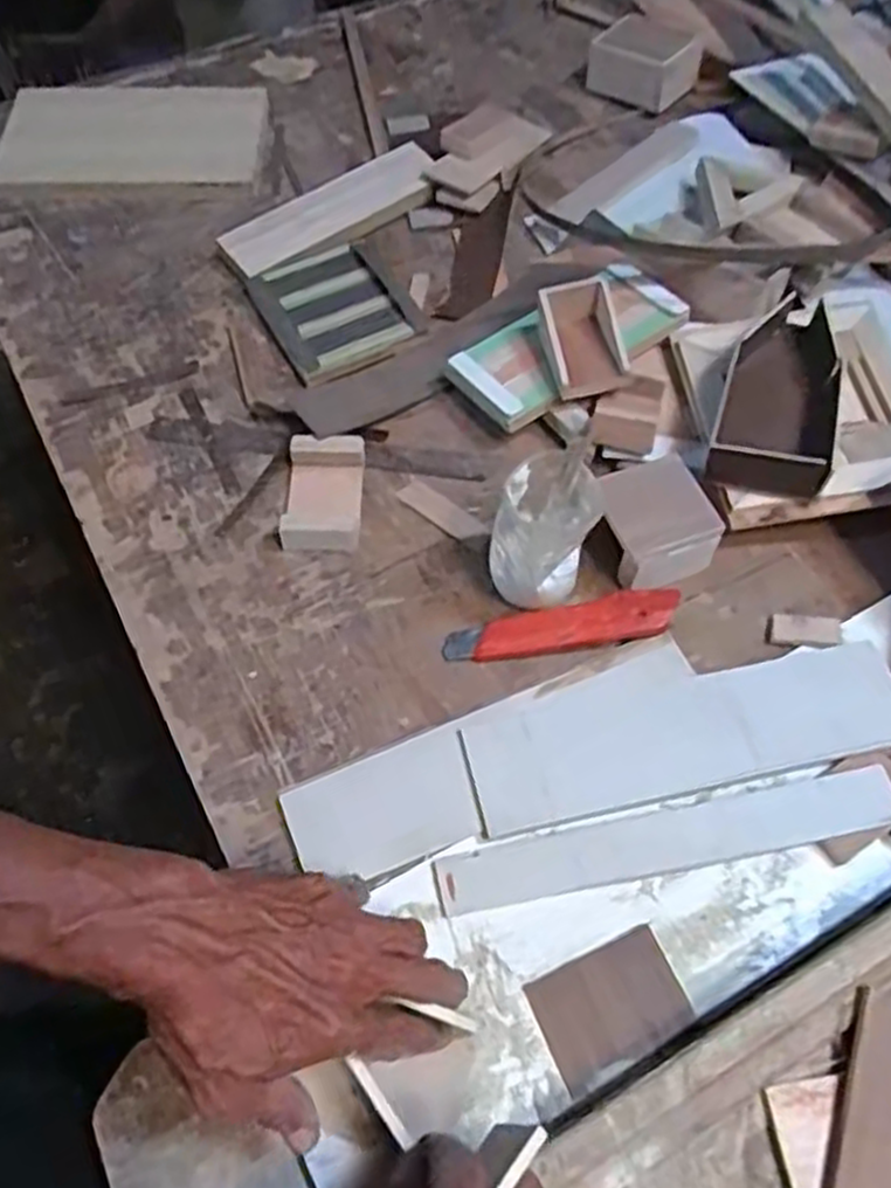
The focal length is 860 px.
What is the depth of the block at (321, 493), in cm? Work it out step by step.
Opposite edges: (311, 435), (311, 551)
Physical size across the line of sight: about 8.1 cm
Size in pixels = 551 - 435 = 116 px
Distance from the camera = focal length * physical size / size in pixels = 860 * 8.1 / 116 = 60.1 cm
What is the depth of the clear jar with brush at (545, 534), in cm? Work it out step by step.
Opposite edges: (580, 438), (531, 609)
Physical size across the line of sight: about 11.1 cm
Size in pixels = sqrt((580 - 531)^2 + (609 - 438)^2) = 178 px
Distance from the camera = focal length * physical size / size in pixels = 860 * 11.1 / 178 = 53.6 cm
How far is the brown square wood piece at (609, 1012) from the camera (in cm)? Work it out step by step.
Opposite edges: (546, 1044), (677, 977)
Physical size across the line of sight: about 7.6 cm
Size in pixels = sqrt((677 - 546)^2 + (1044 - 977)^2) = 147 px
Distance from the camera = focal length * physical size / size in pixels = 860 * 7.6 / 147 = 44.5 cm
